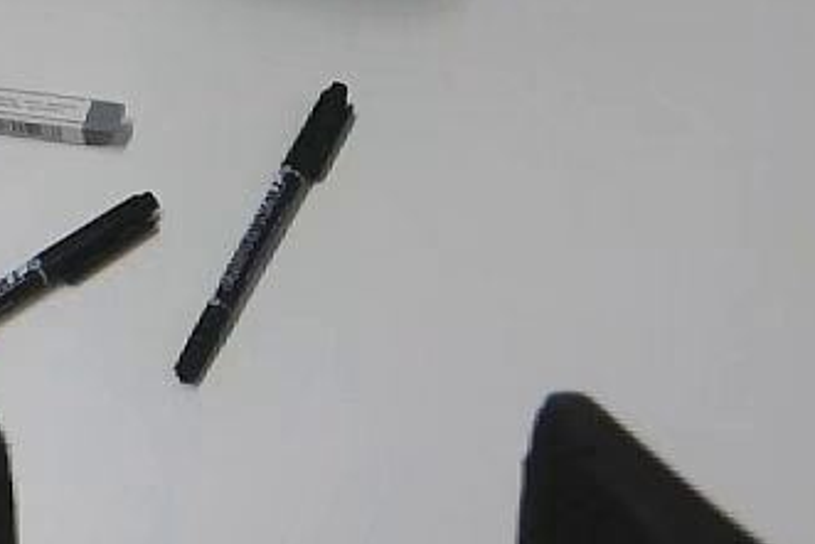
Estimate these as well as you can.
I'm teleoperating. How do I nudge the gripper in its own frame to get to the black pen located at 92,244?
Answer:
Left by 2.3 in, then down by 3.9 in, then forward by 11.0 in
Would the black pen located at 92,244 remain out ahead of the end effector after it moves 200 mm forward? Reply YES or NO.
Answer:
YES
